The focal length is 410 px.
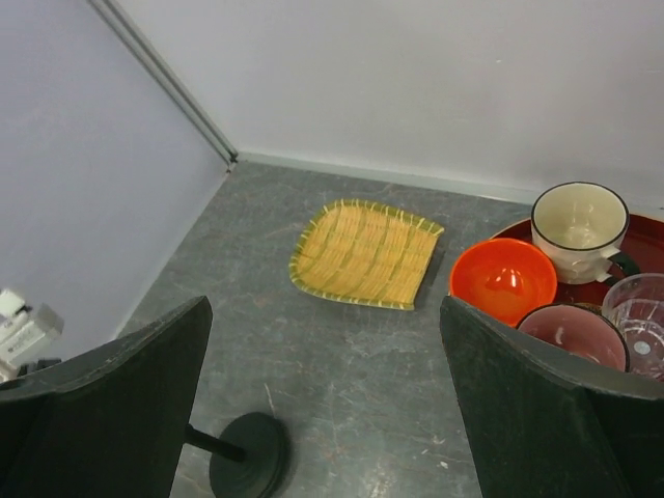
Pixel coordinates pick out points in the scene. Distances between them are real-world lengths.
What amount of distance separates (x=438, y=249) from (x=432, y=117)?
18.1 centimetres

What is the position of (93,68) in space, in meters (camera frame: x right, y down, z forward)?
(-0.400, -0.306, 0.678)

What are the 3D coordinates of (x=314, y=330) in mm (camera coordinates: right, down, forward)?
(-22, 115, 582)

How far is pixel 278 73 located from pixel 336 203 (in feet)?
0.726

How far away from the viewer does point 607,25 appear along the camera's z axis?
0.358 metres

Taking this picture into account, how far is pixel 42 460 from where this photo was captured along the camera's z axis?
0.063 meters

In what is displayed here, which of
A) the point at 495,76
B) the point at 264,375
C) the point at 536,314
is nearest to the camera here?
the point at 536,314

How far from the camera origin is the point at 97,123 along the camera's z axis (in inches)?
27.69

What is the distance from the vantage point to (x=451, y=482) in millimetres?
419

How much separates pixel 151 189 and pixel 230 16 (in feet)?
1.279

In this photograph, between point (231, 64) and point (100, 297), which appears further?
point (100, 297)

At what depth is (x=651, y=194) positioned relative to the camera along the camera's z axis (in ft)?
1.592

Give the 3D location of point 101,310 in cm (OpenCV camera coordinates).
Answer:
(-44.9, 11.9, 78.8)

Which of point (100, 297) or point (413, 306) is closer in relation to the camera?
point (413, 306)

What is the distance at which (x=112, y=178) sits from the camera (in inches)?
29.42

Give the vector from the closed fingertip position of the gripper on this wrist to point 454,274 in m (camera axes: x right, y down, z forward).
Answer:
(0.148, 0.008, 0.325)

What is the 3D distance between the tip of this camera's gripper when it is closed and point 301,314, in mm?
465

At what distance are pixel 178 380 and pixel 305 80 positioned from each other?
0.573 meters

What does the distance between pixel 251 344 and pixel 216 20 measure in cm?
48.4

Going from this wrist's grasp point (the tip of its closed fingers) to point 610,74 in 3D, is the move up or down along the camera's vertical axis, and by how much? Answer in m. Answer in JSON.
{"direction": "up", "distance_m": 0.192}

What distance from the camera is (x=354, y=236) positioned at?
0.630 m

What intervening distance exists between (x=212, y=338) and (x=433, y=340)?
0.350 metres

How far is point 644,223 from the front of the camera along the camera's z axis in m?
0.456

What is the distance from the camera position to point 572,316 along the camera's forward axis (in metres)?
0.351

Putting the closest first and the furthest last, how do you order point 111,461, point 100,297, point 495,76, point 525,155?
point 111,461 → point 495,76 → point 525,155 → point 100,297

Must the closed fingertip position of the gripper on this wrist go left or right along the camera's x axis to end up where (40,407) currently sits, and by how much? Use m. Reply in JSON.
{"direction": "left", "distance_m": 0.044}

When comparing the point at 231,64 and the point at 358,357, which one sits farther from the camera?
the point at 231,64
